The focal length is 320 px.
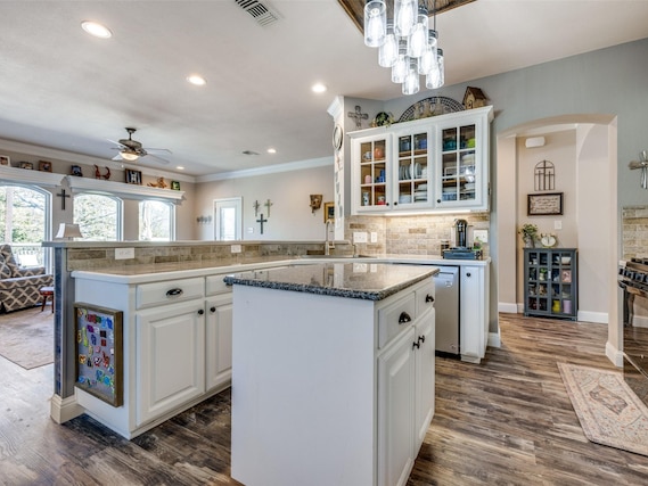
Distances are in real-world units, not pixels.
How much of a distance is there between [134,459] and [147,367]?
0.42 m

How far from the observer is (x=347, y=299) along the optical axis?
1.10 meters

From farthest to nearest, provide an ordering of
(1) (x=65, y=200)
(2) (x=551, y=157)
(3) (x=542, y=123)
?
(1) (x=65, y=200), (2) (x=551, y=157), (3) (x=542, y=123)

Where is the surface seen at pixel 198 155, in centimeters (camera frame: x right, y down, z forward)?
(-238, -167, 619)

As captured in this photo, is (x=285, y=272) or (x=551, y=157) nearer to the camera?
(x=285, y=272)

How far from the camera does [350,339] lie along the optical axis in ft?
3.61

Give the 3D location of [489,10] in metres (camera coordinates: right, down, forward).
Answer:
(1.13, -1.59, 2.21)

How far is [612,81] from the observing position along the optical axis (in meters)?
2.67

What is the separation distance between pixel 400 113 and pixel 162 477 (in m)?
3.65

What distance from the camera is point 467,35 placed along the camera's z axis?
249 centimetres

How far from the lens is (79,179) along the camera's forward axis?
5955mm

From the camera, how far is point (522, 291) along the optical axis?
4554 mm

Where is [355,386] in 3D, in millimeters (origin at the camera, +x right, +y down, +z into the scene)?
(108, 485, 1095)

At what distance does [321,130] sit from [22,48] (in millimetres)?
3204

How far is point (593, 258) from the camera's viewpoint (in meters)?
4.05

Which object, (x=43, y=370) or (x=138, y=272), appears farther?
(x=43, y=370)

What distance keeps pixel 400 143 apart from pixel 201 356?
2695mm

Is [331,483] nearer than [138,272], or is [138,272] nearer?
[331,483]

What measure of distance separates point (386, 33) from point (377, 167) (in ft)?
5.88

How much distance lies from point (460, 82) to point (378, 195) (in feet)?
4.51

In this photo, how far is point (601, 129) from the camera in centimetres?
384

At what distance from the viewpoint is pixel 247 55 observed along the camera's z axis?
9.18 ft

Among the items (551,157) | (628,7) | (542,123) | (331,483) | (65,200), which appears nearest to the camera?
(331,483)
